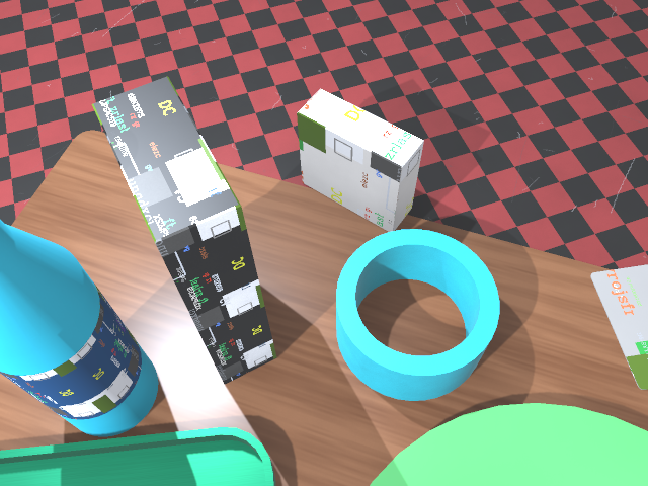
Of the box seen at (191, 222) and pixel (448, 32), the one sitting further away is pixel (448, 32).
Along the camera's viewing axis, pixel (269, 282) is 17.2 in out.
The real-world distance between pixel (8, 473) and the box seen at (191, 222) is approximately 9.2 in.
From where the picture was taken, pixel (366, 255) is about 15.4 in away.
